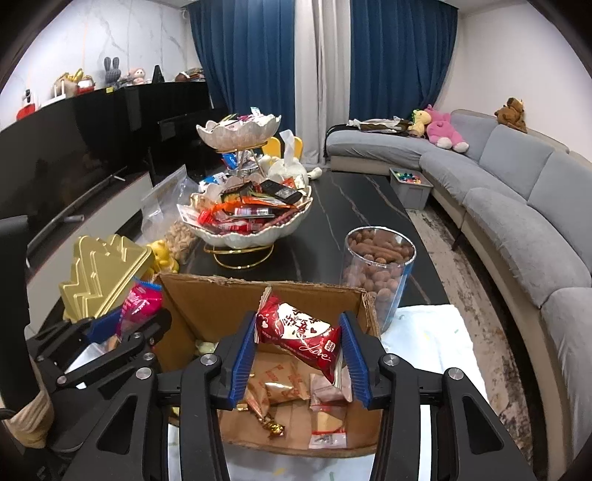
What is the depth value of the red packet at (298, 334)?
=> 10 cm
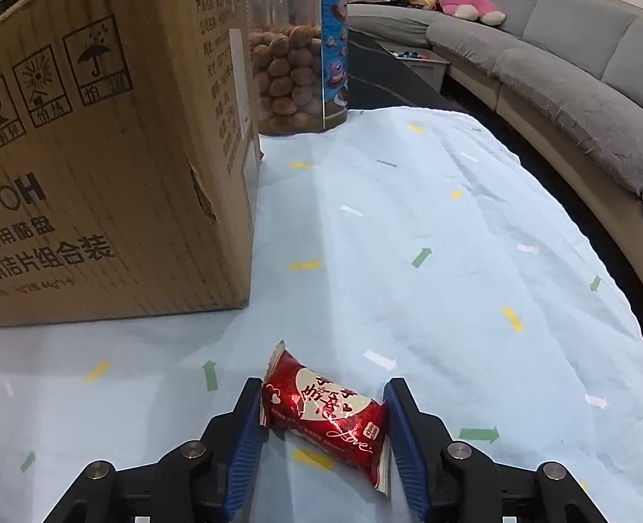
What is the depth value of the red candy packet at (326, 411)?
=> 10 cm
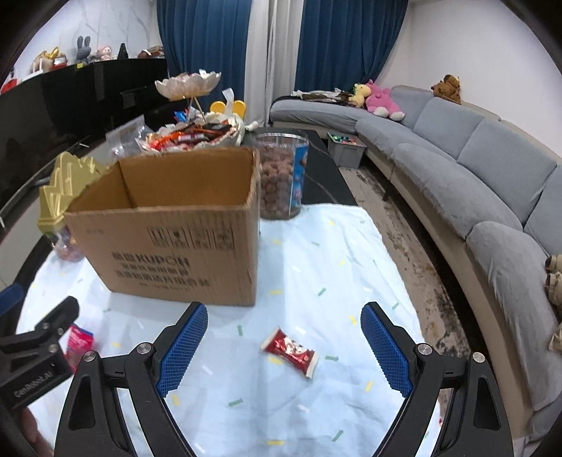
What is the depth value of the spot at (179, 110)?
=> 185 cm
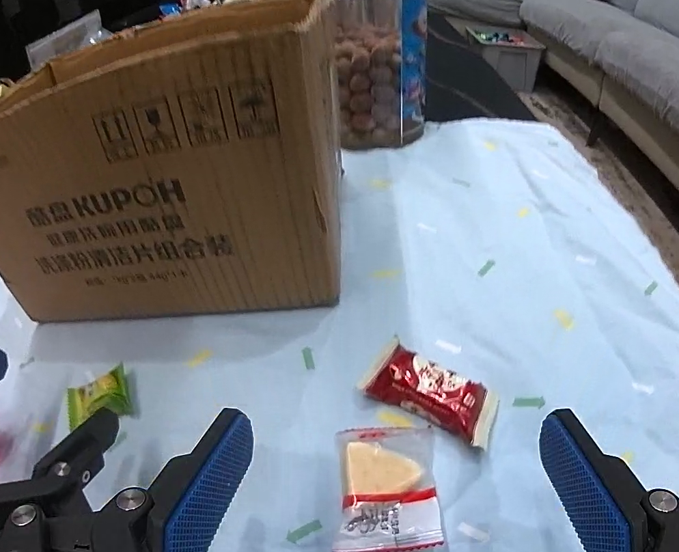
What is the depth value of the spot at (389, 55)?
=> 31 cm
